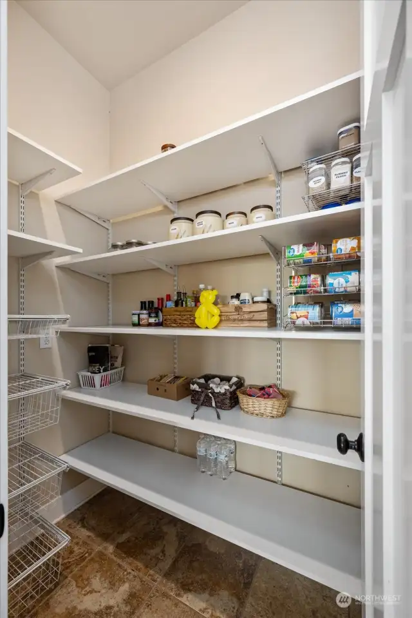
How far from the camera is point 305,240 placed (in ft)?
4.22

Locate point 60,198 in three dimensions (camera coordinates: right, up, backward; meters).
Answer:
(-0.93, 0.70, -1.72)

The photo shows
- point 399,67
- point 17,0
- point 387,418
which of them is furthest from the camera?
point 17,0

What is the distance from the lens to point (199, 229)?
1363mm

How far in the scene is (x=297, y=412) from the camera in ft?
4.42

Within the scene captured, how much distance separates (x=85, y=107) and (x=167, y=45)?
0.69 meters

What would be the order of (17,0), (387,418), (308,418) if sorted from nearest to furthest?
(387,418) → (308,418) → (17,0)

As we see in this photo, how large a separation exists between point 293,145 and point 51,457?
6.54 ft

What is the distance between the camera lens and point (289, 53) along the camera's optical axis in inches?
56.2

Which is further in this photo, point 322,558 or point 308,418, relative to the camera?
point 308,418

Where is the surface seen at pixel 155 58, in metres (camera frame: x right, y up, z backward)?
(-0.35, 1.71, -1.85)

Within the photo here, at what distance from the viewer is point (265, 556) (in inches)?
41.3

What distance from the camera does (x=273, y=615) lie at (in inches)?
43.4

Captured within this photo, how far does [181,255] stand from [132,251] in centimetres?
27

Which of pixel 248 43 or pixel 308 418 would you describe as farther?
pixel 248 43

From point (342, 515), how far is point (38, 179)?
2299mm

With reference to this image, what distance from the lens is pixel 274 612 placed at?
1115mm

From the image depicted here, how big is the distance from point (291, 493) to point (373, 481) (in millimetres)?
955

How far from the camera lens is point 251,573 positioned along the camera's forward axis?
129cm

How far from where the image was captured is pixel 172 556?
1.39m

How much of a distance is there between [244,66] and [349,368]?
69.2 inches

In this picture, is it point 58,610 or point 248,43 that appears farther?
point 248,43

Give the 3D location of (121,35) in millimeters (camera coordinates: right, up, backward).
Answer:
(-530, 1710, -1694)
